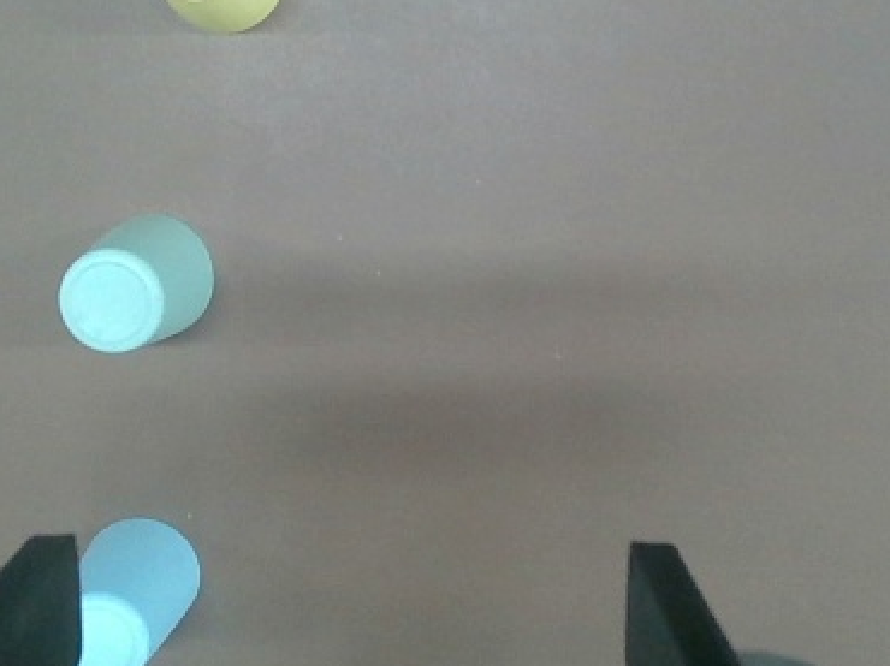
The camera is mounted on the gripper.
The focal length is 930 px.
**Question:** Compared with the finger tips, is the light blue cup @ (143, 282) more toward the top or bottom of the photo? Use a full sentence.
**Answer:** The light blue cup @ (143, 282) is nearer the top of the photo than the finger tips.

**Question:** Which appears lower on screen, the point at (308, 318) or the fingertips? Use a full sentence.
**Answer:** The fingertips are lower in the shot.

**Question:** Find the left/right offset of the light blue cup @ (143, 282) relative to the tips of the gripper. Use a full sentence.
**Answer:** The side-to-side move that centers the gripper on the light blue cup @ (143, 282) is 13.4 cm left.

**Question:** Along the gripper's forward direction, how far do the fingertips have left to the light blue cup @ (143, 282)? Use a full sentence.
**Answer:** The gripper's remaining advance to be level with the light blue cup @ (143, 282) is 32.8 cm.

